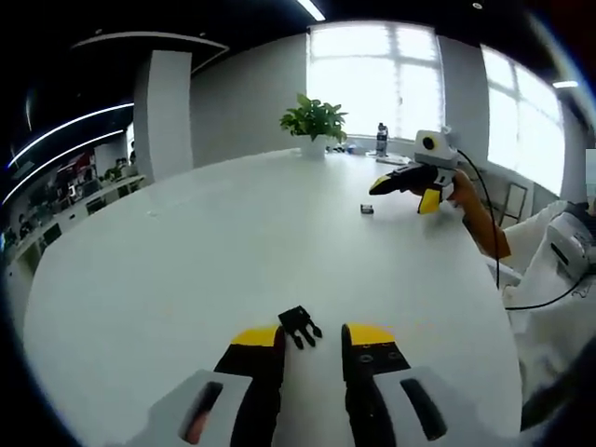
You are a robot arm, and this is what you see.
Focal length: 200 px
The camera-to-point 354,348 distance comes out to 8 cm.
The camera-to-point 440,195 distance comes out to 24 cm.
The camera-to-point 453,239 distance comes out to 23 cm.
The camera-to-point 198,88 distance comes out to 222 cm.
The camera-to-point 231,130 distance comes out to 250 cm.
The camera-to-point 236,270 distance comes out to 18 cm.
